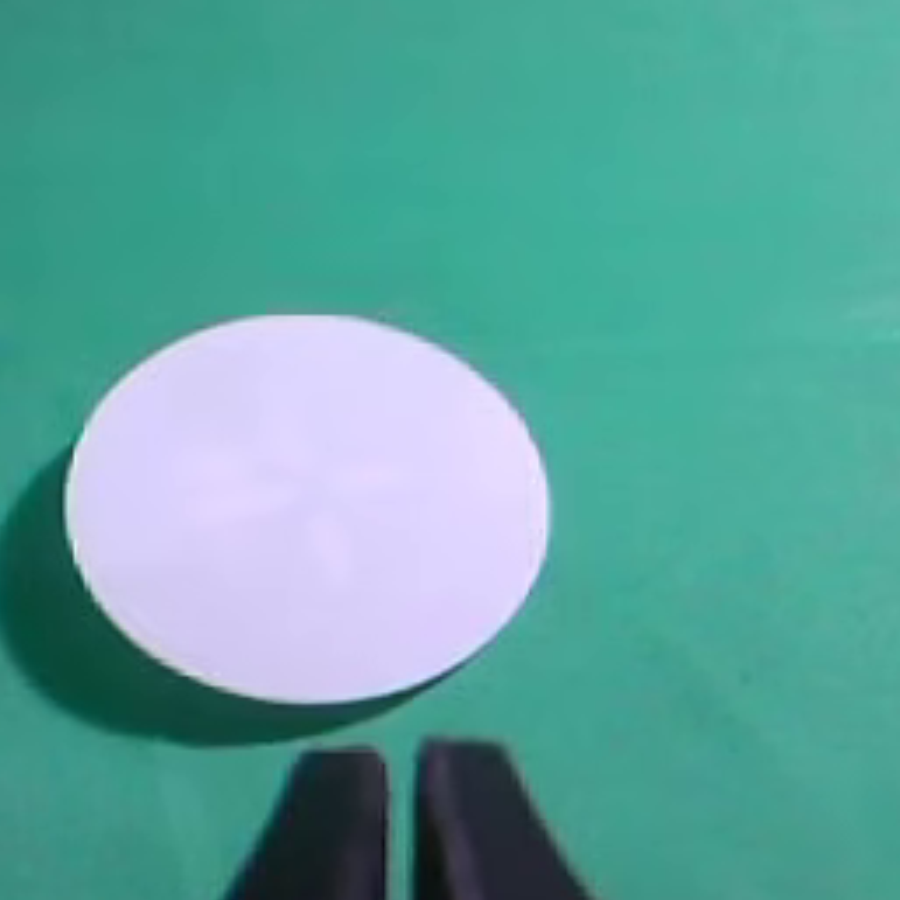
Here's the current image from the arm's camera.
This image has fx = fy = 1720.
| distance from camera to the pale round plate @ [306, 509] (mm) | 422 |
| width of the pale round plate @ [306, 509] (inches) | 4.7 |
